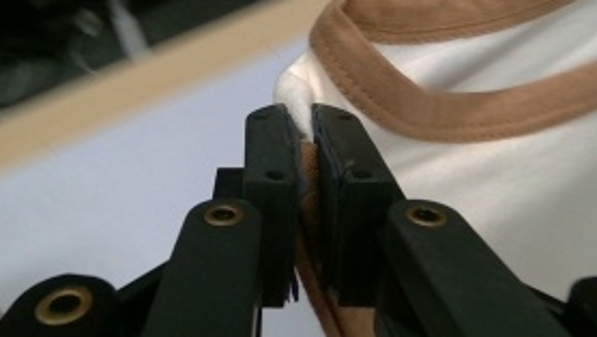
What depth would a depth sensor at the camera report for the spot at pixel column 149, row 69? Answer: 468 millimetres
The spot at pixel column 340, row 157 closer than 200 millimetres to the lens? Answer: yes
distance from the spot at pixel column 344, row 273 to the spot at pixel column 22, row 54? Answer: 2093 millimetres
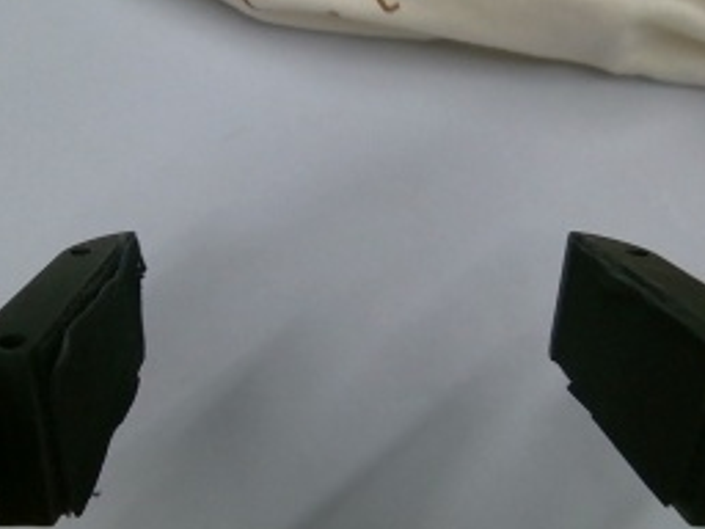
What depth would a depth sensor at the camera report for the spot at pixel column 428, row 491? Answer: 118 millimetres
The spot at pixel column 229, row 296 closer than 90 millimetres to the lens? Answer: no
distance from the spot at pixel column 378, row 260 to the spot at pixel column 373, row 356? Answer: 23 millimetres
